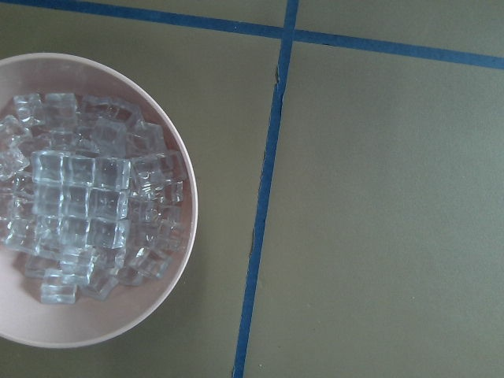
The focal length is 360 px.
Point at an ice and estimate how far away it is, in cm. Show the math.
Pixel: (58, 289)
Edges: (41, 285), (76, 288)
Size in pixels = sqrt((76 - 41)**2 + (288 - 285)**2) = 35 px
Actual size ~ 2.8 cm
Depth = focal length * actual size / size in pixels = 360 * 2.8 / 35 = 28.8 cm
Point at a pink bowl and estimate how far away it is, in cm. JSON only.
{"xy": [88, 322], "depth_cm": 28.0}
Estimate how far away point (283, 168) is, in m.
0.335
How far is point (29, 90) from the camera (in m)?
0.278
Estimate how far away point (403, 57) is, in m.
0.325
